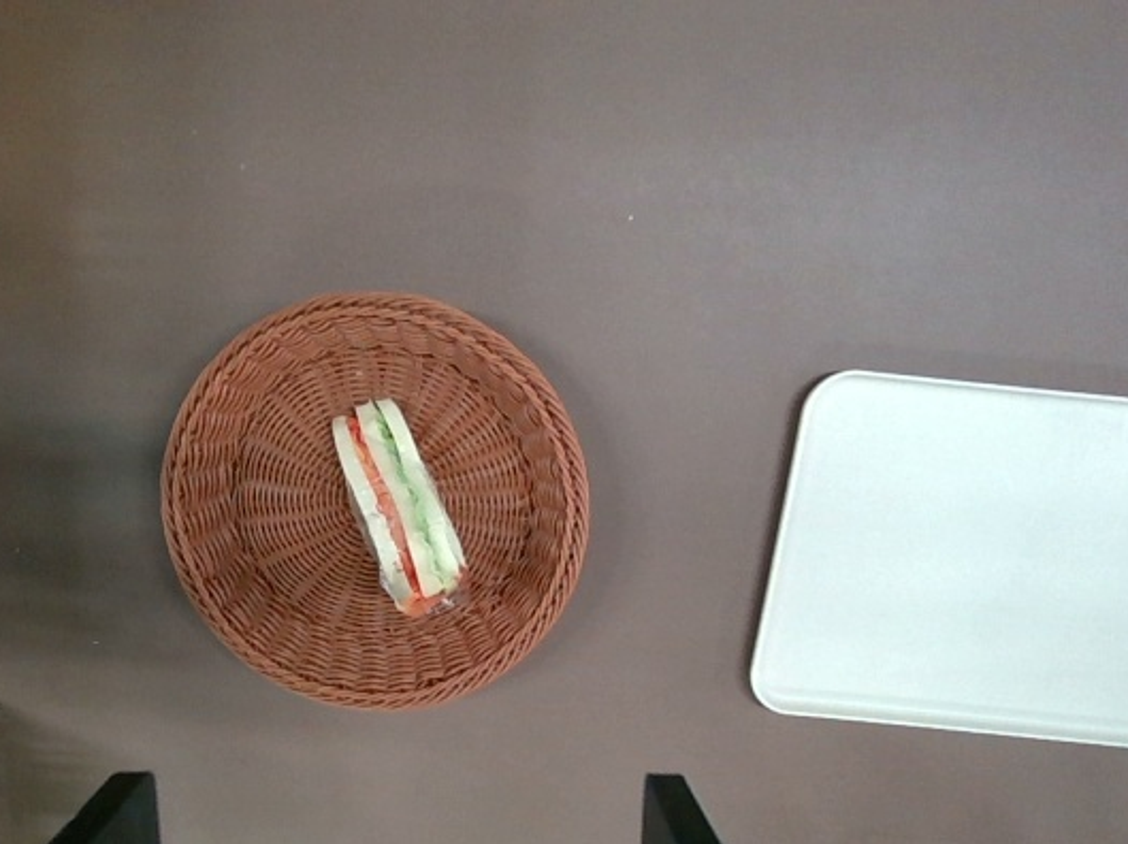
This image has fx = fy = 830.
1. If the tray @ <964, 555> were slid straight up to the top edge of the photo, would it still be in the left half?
No
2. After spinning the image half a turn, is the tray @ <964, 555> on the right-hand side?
No
